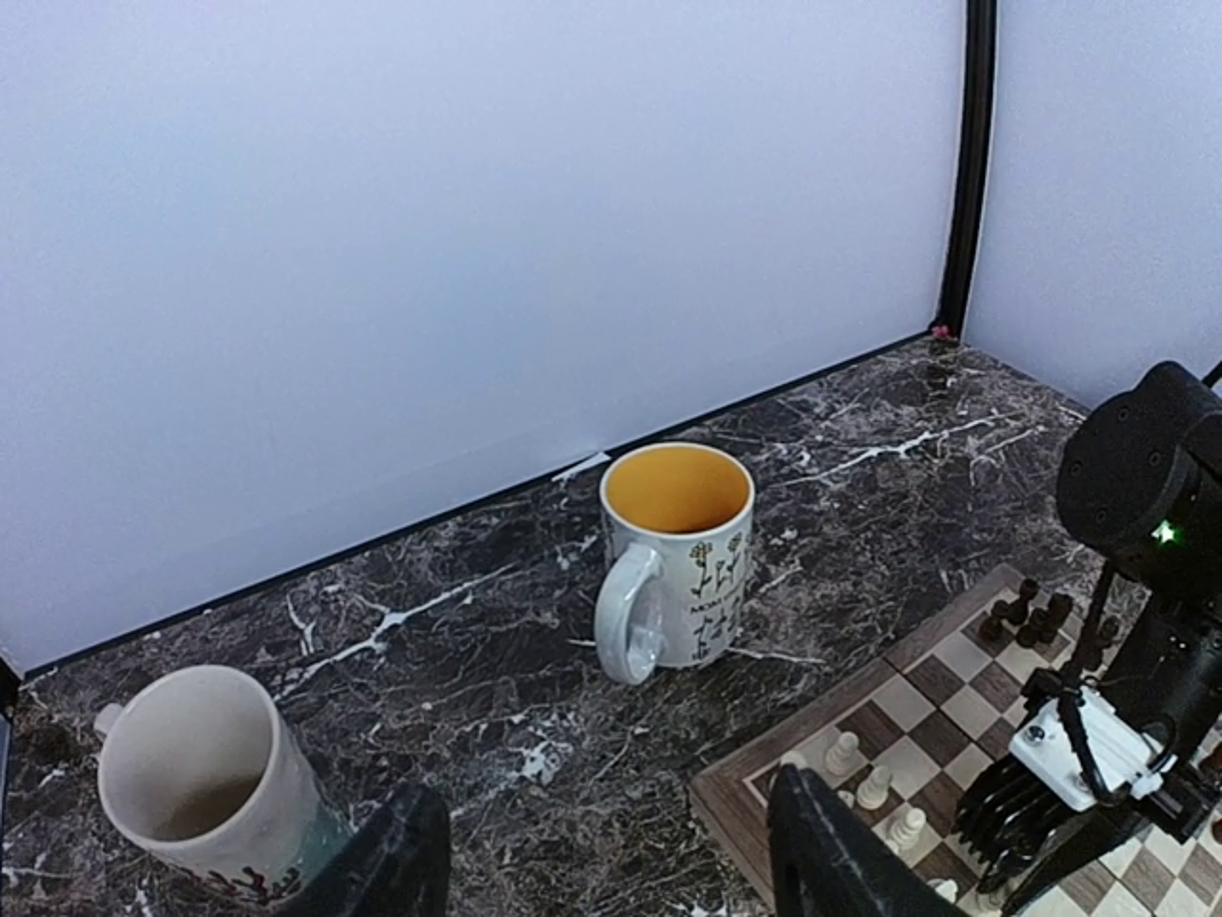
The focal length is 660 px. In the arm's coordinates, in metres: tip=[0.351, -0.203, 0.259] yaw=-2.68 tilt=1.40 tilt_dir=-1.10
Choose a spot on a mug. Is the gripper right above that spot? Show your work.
Mug: pixel (676, 497)
Spot straight below the gripper: below the image
Error right in the image ≈ 0.037 m
Error up in the image ≈ 0.279 m
Image right, in the arm's axes = (cos(yaw), sin(yaw)) = (cos(-2.68), sin(-2.68)) = (-0.895, -0.445)
Image up, in the arm's axes = (-sin(yaw), cos(yaw)) = (0.445, -0.895)
Move = error right · image right + error up · image up = 0.037 · (-0.895, -0.445) + 0.279 · (0.445, -0.895) = (0.091, -0.266) m
New position = tip + move = (0.351, -0.203) + (0.091, -0.266) = (0.442, -0.469) m
Length of the move = √(0.091² + (-0.266)²) = 0.281 m
Lined up (within 0.02 m)? 0.281 ≥ 0.02, so no
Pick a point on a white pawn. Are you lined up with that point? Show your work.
White pawn: pixel (871, 793)
Spot straight below the gripper: below the image
Error right in the image ≈ 0.122 m
Error up in the image ≈ 0.095 m
Image right, in the arm's axes = (cos(yaw), sin(yaw)) = (cos(-2.68), sin(-2.68)) = (-0.895, -0.445)
Image up, in the arm's axes = (-sin(yaw), cos(yaw)) = (0.445, -0.895)
Move = error right · image right + error up · image up = 0.122 · (-0.895, -0.445) + 0.095 · (0.445, -0.895) = (-0.067, -0.139) m
New position = tip + move = (0.351, -0.203) + (-0.067, -0.139) = (0.284, -0.342) m
Length of the move = √((-0.067)² + (-0.139)²) = 0.154 m
Lined up (within 0.02 m)? 0.154 ≥ 0.02, so no
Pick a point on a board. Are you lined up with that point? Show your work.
Board: pixel (930, 707)
Spot straight below the gripper: below the image
Error right in the image ≈ 0.176 m
Error up in the image ≈ 0.147 m
Image right, in the arm's axes = (cos(yaw), sin(yaw)) = (cos(-2.68), sin(-2.68)) = (-0.895, -0.445)
Image up, in the arm's axes = (-sin(yaw), cos(yaw)) = (0.445, -0.895)
Move = error right · image right + error up · image up = 0.176 · (-0.895, -0.445) + 0.147 · (0.445, -0.895) = (-0.092, -0.210) m
New position = tip + move = (0.351, -0.203) + (-0.092, -0.210) = (0.259, -0.413) m
Length of the move = √((-0.092)² + (-0.210)²) = 0.229 m
Lined up (within 0.02 m)? 0.229 ≥ 0.02, so no
